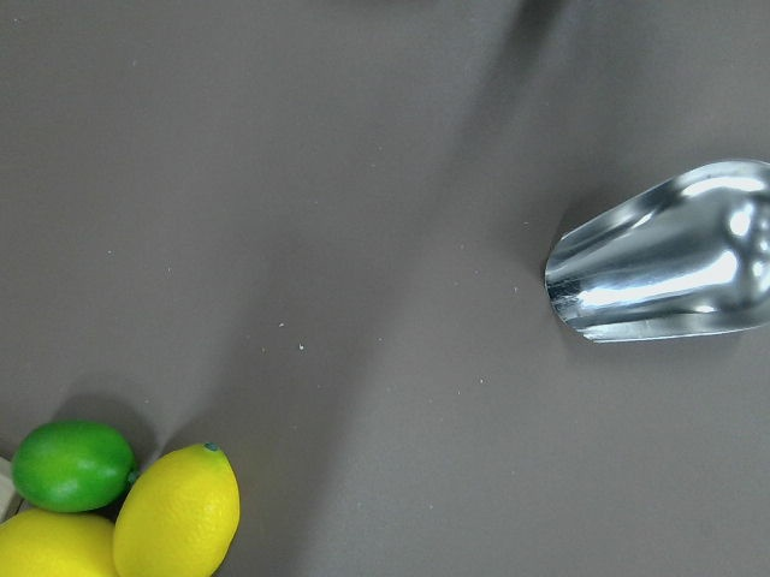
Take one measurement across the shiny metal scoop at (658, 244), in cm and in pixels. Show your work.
True span ≈ 9.2 cm
Opposite edges: (654, 187), (667, 337)
Span in the image = √((667 − 654)² + (337 − 187)²) = 151 px
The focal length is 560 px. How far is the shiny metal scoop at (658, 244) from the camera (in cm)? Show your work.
Depth = focal length × true span ÷ span in the image = 560 × 9.2 ÷ 151 = 34.1 cm
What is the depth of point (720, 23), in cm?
35.2
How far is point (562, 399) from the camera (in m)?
0.354
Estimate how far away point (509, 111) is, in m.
0.356
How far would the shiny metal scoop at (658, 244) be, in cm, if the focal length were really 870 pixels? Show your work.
Depth = focal length × true span ÷ span in the image = 870 × 9.2 ÷ 151 = 53.0 cm
